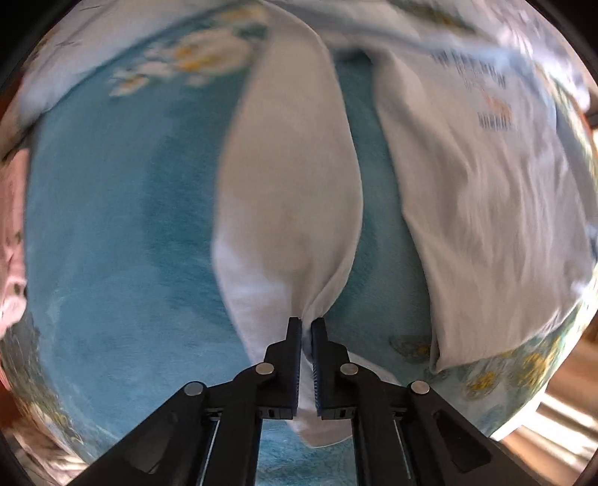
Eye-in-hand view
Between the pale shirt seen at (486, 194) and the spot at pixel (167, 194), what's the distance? Estimated: 30 cm.
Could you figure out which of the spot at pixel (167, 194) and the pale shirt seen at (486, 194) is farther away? The pale shirt seen at (486, 194), it's more distant.
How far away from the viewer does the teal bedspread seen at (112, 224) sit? Its depth is about 14 cm.
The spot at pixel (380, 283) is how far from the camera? Estimated at 16 cm.
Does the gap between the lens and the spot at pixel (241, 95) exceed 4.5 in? Yes.
